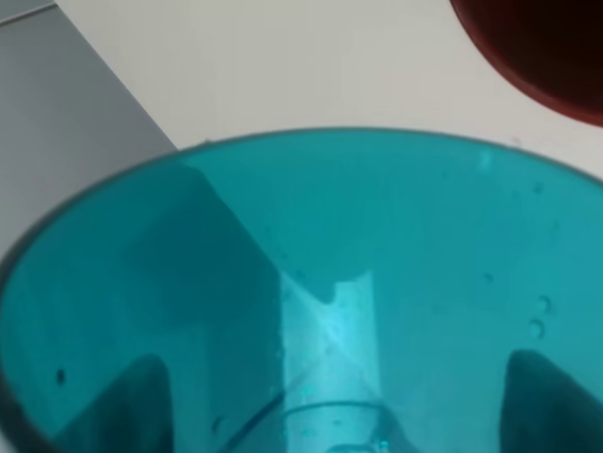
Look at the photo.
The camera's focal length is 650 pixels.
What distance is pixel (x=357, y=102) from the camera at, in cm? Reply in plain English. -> The z-distance from the camera to pixel (x=357, y=102) is 31.2 centimeters.
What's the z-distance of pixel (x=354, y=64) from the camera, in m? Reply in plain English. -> The range from the camera to pixel (x=354, y=64) is 0.300 meters.
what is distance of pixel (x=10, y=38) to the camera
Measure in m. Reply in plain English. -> The camera sees pixel (x=10, y=38) at a depth of 0.513 meters.
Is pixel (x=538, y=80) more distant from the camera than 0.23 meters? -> No
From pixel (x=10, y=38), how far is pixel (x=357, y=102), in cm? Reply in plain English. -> Going straight from pixel (x=10, y=38) to pixel (x=357, y=102) covers 33.8 centimeters.
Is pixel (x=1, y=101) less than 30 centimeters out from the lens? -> No
